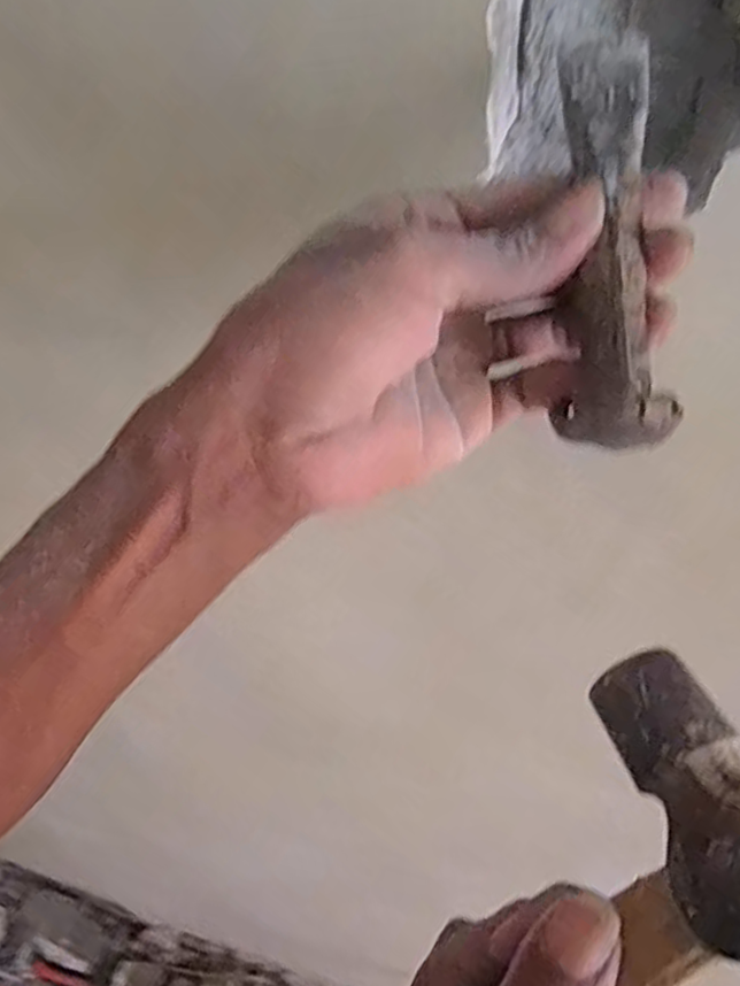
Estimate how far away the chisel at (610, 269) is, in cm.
21.3
